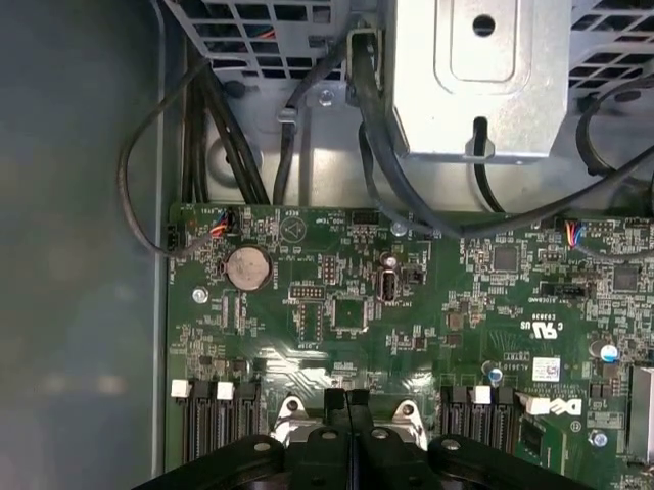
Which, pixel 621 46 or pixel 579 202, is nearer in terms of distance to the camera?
pixel 621 46

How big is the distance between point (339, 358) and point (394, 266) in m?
0.053

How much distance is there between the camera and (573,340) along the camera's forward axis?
19.4 centimetres

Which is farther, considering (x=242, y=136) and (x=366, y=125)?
(x=242, y=136)

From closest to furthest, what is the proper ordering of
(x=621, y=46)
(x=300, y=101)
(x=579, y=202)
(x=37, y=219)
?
(x=37, y=219) < (x=621, y=46) < (x=579, y=202) < (x=300, y=101)

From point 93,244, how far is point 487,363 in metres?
0.177

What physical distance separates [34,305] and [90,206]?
0.039 meters

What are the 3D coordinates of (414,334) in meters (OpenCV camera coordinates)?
(0.043, 0.041, 0.195)

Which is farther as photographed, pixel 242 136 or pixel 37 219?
pixel 242 136

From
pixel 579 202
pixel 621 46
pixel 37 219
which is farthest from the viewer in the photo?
pixel 579 202

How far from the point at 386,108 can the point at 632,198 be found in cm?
16.0

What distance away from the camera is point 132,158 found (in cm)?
16.2

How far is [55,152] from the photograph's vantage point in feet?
0.383

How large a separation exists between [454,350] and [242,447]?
0.123 metres

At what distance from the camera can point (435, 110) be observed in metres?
0.111

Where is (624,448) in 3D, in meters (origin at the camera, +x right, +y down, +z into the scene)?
(0.146, 0.097, 0.195)

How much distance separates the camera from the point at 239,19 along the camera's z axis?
0.145 meters

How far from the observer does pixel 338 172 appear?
8.18 inches

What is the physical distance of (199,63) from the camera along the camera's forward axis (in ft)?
0.585

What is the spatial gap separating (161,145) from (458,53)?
13.7 cm

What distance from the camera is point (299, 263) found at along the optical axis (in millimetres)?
195

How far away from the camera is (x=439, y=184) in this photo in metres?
0.206

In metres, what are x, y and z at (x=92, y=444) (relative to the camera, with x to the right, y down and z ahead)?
(-0.082, 0.069, 0.142)
